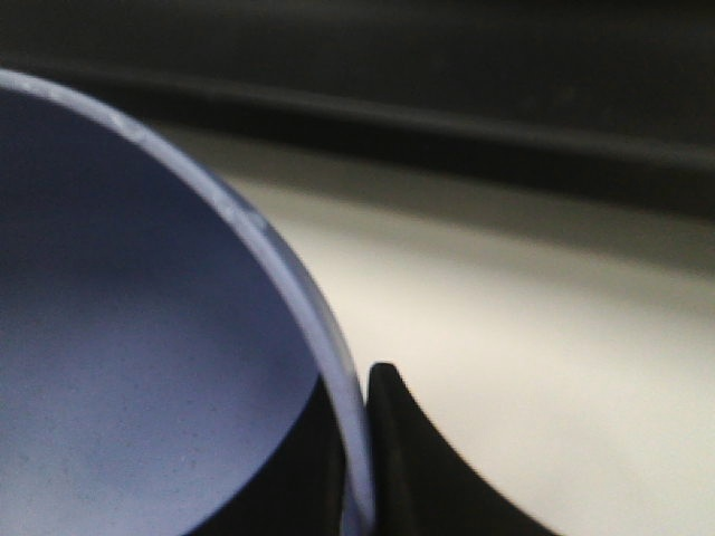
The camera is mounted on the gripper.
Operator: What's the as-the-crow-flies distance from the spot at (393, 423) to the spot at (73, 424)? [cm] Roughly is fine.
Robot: About 11 cm
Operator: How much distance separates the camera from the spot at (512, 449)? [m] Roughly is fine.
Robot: About 0.33 m
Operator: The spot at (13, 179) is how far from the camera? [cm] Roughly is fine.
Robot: About 13 cm
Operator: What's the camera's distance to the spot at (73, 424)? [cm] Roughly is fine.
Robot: About 16 cm
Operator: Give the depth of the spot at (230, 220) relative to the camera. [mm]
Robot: About 105 mm
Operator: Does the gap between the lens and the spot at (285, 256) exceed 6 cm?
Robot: Yes
